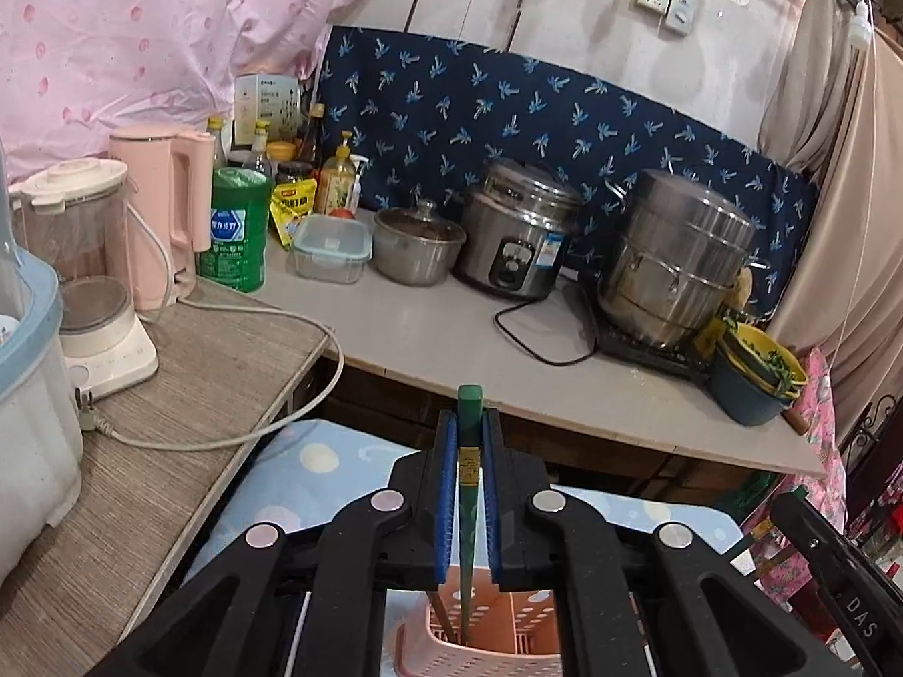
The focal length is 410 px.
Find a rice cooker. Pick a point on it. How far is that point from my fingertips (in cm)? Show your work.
Where the fingertips would meet: pixel (467, 420), depth ~ 13.1 cm
Rice cooker: pixel (520, 219), depth ~ 77.0 cm
Ahead = object depth - fingertip depth = 77.0 - 13.1 = 63.9 cm
Right of the fingertips ~ 10.0 cm
Down from the fingertips ~ -21.5 cm
Total distance = sqrt(ahead**2 + right**2 + down**2) = sqrt(63.9**2 + 10.0**2 + (-21.5)**2) = 68.2 cm
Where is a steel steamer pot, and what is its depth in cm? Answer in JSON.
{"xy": [680, 253], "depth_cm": 67.6}
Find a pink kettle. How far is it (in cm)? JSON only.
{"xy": [168, 159], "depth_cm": 37.8}
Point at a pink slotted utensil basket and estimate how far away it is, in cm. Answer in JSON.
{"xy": [502, 620], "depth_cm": 23.8}
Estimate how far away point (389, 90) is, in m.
0.939
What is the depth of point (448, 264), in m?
0.803
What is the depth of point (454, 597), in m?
0.244
